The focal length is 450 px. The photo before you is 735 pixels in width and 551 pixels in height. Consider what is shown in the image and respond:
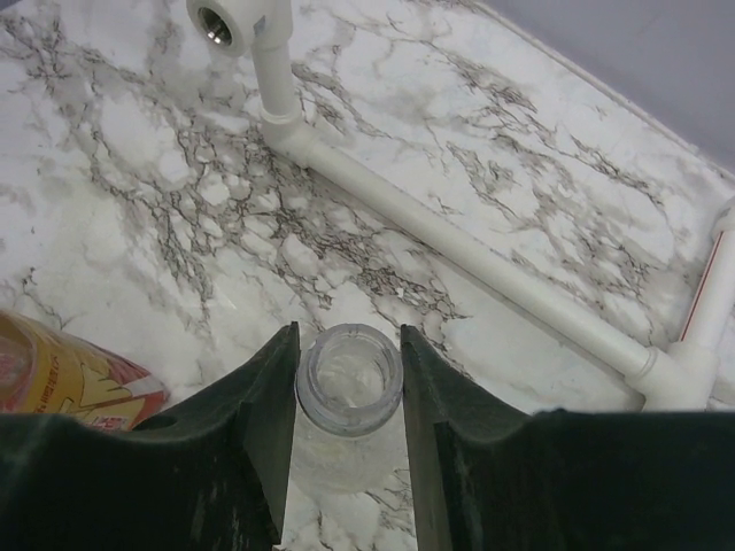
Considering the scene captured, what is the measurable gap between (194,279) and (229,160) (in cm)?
11.0

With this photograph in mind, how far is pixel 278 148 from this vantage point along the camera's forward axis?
0.370 m

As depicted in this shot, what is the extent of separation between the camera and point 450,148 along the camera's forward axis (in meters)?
0.407

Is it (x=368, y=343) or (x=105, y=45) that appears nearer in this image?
(x=368, y=343)

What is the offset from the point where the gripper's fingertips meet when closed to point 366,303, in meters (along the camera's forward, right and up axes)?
(0.197, 0.003, 0.000)

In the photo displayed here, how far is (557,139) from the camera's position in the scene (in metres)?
0.422

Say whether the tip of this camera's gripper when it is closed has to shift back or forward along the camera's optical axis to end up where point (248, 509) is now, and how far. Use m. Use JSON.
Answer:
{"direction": "back", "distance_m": 0.068}

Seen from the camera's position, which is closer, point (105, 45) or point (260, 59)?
point (260, 59)

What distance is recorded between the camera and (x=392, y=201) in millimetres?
354

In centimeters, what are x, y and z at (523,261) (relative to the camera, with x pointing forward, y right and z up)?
(37.2, 12.6, 1.5)

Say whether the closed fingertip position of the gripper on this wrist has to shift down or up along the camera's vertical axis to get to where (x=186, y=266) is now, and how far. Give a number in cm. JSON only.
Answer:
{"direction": "up", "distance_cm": 2.9}

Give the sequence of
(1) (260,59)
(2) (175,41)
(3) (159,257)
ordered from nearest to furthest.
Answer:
(1) (260,59), (3) (159,257), (2) (175,41)

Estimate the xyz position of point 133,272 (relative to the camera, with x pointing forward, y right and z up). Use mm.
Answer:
(340, -180, 5)

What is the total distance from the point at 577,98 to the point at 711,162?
0.141 metres

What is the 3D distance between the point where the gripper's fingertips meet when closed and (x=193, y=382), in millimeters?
211

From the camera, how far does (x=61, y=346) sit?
20.3 centimetres

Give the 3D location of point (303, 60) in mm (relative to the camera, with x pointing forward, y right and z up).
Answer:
(431, -65, 210)

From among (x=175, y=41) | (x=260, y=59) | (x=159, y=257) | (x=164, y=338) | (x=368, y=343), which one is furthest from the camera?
(x=175, y=41)

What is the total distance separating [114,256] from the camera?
13.51 inches

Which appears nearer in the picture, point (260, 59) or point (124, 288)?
point (260, 59)

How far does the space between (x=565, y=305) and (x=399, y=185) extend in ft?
0.545

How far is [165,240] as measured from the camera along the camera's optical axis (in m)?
0.351

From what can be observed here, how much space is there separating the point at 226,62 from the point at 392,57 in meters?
0.159

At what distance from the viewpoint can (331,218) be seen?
0.371 metres

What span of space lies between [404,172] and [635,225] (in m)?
0.209

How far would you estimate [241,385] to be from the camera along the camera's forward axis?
9.6 cm

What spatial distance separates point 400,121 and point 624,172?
0.700 feet
